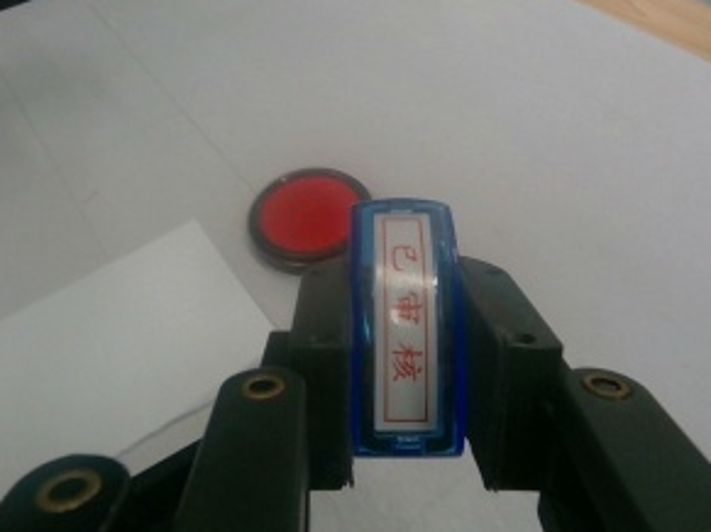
quick q: the blue stamp at (406, 325) under 19 cm from the cam? True or false?
Answer:
true
is the spot at (194, 306) more distant from the lens than the spot at (169, 201)
True or false?
Answer:
false
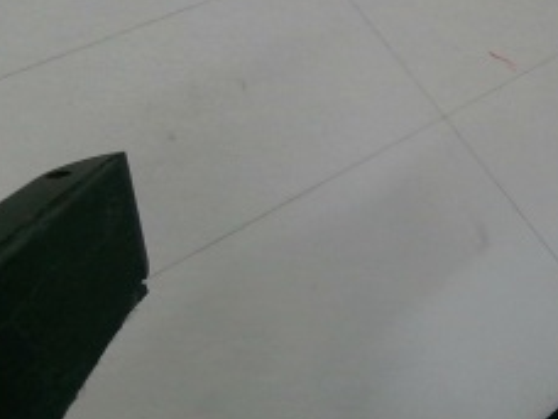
quick q: the spot at (488, 113) under 44 cm from the cam? True or false?
Answer:
true
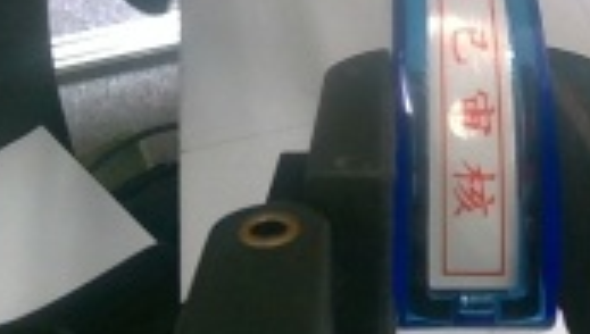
quick q: the stamp at (472, 138) under 4 cm from the cam? True or false?
Answer:
false
